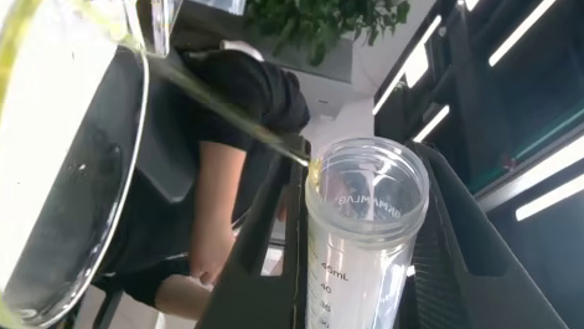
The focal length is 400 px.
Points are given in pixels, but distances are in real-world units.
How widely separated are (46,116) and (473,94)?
488.3 cm

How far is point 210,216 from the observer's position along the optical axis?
67.9 centimetres

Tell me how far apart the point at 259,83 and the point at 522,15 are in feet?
15.055

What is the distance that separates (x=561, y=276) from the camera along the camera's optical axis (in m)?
3.323

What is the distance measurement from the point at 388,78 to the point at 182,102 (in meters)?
3.723

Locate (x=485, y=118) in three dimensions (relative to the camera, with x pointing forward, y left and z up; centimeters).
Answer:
(435.2, -217.6, 51.5)

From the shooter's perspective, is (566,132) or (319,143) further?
(319,143)

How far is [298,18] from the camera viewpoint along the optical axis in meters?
2.928

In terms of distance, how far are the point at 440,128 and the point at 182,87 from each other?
16.593ft

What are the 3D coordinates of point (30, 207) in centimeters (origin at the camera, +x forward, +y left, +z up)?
(30.2, 18.7, -3.1)

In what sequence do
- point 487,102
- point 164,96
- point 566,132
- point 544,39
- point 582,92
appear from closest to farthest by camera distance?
point 164,96 < point 566,132 < point 582,92 < point 544,39 < point 487,102

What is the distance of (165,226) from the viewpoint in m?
0.715

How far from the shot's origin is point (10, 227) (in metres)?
0.279

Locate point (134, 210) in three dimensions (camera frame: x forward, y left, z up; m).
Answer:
(0.660, 0.248, -0.073)

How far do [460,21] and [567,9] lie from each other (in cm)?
158.1

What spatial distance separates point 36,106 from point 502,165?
3860mm

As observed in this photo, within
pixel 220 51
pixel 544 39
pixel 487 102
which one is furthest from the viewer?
pixel 487 102

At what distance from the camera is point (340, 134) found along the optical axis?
3957 millimetres

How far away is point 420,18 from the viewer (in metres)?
3.417

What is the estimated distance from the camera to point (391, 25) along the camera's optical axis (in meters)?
3.221

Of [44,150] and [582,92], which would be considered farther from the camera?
[582,92]

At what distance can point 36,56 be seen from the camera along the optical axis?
274mm
